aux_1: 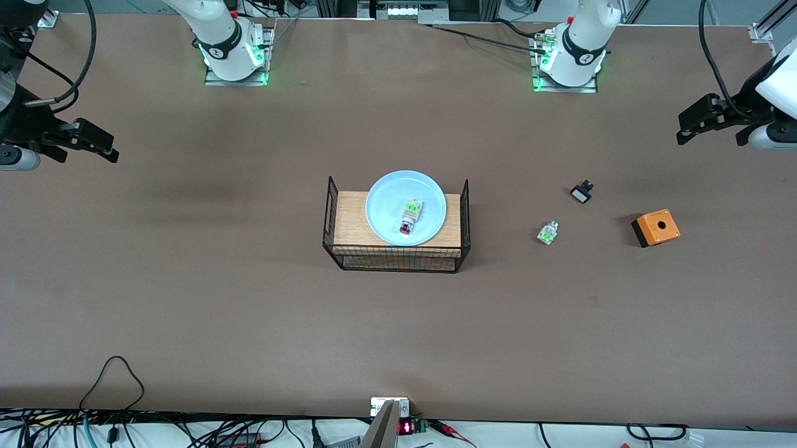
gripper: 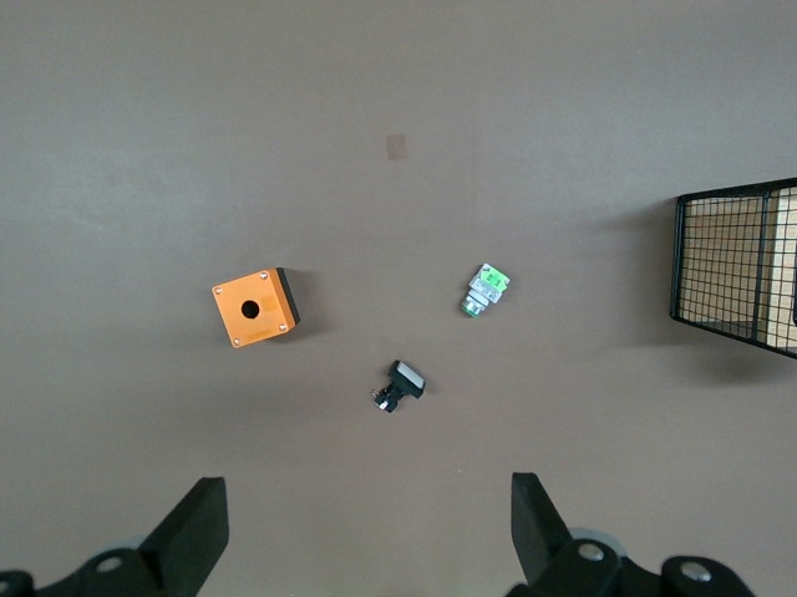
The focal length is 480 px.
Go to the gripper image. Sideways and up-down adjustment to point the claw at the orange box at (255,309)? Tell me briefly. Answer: 16.3 centimeters to the left and 2.1 centimeters up.
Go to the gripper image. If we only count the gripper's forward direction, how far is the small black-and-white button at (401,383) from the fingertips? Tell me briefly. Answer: Roughly 43.6 centimeters.
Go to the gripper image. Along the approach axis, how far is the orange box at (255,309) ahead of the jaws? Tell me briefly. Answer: 40.7 centimeters forward.
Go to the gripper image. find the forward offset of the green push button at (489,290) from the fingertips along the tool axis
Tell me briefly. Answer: It's 43.2 centimeters.
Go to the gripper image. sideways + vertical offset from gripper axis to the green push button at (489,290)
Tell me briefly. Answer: 11.5 centimeters to the right and 4.1 centimeters up.
